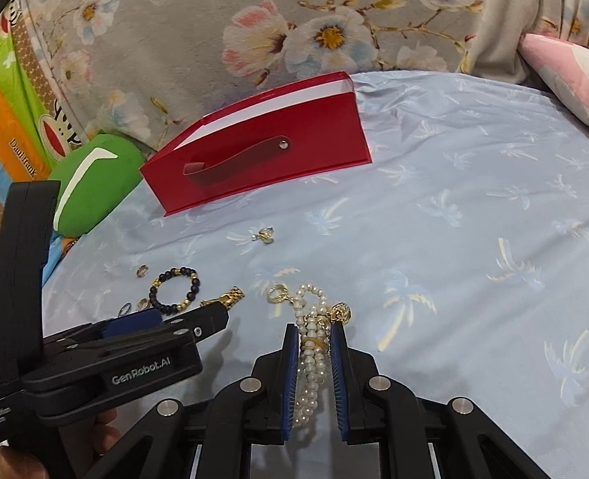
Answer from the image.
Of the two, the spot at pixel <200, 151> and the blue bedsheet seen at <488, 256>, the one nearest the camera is the blue bedsheet seen at <488, 256>.
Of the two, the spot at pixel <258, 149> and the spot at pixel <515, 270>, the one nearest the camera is the spot at pixel <515, 270>.
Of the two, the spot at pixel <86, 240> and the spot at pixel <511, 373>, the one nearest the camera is the spot at pixel <511, 373>.
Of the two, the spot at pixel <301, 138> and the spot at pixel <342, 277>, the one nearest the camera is the spot at pixel <342, 277>.
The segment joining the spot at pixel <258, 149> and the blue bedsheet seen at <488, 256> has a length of 27.0 centimeters.
